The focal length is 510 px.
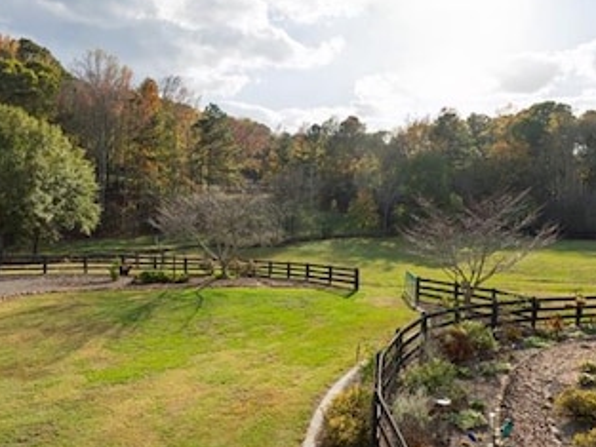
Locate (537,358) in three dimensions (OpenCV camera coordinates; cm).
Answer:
(596, 331, 1257)

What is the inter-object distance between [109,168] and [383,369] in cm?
4120

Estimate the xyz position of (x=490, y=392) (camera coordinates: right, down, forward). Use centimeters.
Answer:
(389, 338, 1030)

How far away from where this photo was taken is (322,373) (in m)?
11.0

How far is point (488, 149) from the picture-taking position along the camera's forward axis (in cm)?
5061

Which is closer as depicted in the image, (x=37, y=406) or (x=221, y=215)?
(x=37, y=406)

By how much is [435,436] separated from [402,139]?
1824 inches

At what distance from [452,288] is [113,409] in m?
14.8

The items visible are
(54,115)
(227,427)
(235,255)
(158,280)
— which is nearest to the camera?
(227,427)

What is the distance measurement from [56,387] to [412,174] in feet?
135

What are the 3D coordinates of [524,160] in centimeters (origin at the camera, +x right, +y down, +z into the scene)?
(2208, -616, 4835)

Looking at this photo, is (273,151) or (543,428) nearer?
(543,428)

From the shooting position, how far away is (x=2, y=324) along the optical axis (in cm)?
1505

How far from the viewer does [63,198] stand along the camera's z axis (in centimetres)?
3150

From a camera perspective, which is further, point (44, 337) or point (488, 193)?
point (488, 193)

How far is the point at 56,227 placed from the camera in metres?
31.7

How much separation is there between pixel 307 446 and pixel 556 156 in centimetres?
4911

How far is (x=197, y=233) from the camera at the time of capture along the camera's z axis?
24.3 meters

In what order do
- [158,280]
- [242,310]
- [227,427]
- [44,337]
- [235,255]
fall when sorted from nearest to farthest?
[227,427], [44,337], [242,310], [158,280], [235,255]

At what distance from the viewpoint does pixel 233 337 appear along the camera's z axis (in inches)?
544

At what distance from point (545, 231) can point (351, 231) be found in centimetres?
2797

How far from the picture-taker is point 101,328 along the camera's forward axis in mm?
14593

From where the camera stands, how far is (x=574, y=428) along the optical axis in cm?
870
